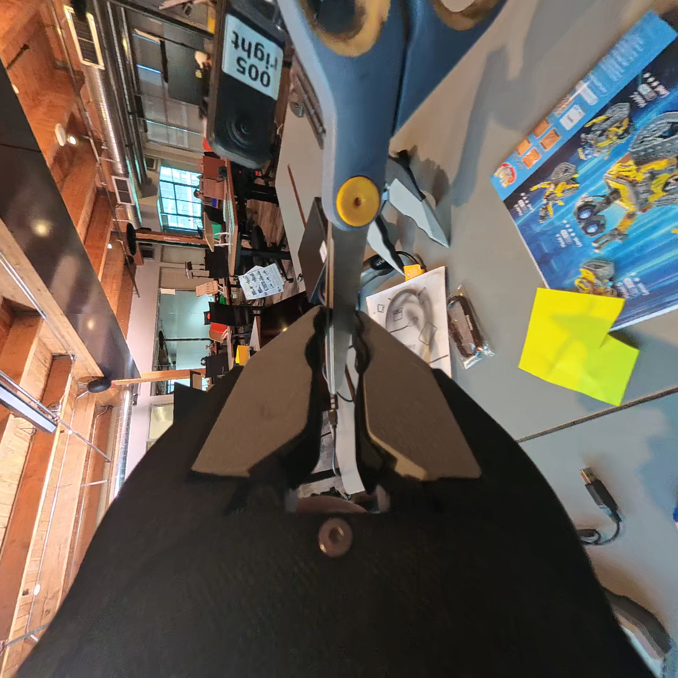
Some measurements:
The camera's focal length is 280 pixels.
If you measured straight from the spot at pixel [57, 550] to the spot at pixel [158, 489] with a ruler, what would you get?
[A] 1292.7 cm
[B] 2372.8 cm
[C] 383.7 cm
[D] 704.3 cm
D
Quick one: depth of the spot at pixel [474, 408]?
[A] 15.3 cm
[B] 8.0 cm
B
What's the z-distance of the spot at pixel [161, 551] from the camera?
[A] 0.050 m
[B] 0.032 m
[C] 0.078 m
A
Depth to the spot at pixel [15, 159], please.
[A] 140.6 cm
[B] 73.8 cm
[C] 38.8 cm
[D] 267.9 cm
D
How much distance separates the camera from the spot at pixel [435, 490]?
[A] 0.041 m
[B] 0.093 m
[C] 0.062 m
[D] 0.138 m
C
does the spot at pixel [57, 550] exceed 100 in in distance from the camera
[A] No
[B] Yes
B
